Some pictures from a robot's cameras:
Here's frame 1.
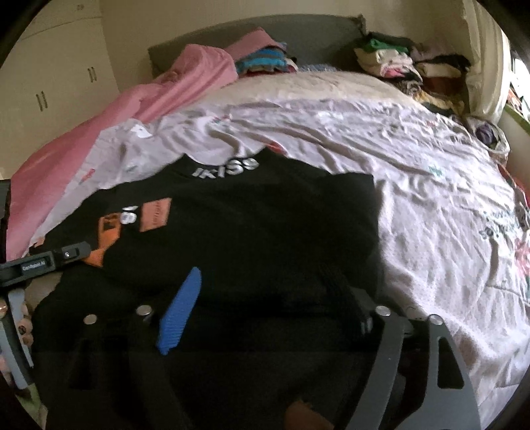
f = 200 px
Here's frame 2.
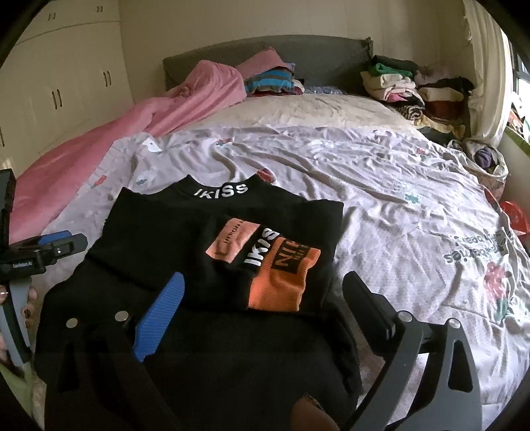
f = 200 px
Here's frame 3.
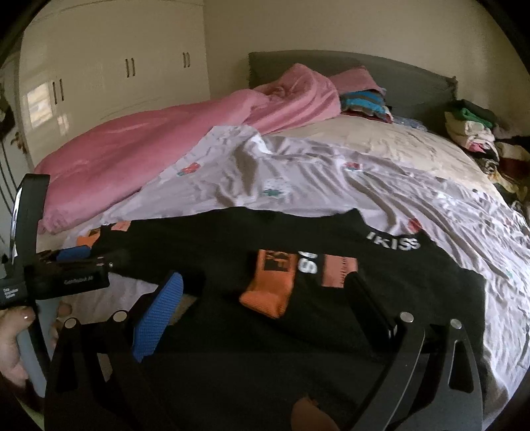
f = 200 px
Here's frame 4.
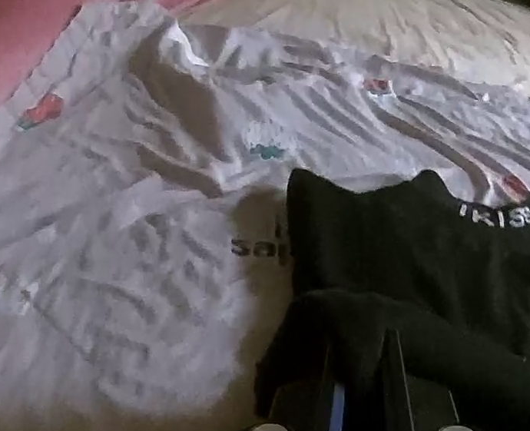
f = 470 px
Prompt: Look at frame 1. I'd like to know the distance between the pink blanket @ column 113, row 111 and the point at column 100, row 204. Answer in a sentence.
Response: It's about 57.8cm.

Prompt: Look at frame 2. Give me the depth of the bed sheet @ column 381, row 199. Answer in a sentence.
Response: It's 30.7cm away.

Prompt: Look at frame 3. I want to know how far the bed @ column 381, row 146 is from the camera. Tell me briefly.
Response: Maybe 70.6cm.

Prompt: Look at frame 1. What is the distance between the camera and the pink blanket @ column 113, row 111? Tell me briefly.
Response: Roughly 54.5cm from the viewpoint.

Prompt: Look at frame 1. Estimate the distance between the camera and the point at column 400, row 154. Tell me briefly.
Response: 28.3cm.

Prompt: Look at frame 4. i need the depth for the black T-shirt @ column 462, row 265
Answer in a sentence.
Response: It's about 35.0cm away.

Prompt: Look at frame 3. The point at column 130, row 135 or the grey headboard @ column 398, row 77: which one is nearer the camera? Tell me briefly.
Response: Should be the point at column 130, row 135.

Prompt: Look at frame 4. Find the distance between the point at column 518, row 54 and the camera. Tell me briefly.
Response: Around 99.8cm.

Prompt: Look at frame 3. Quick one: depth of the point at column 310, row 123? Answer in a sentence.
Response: I'd say 98.8cm.

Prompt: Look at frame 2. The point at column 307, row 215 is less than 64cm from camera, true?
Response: yes

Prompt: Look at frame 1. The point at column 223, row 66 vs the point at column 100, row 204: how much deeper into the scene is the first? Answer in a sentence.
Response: The point at column 223, row 66 is farther by 78.7cm.

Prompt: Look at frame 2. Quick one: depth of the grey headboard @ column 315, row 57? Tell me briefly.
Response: Looks like 136.2cm.

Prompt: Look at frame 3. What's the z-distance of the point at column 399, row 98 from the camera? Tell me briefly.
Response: Maybe 125.0cm.

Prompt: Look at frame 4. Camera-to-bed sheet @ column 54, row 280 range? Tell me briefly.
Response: Looks like 32.8cm.

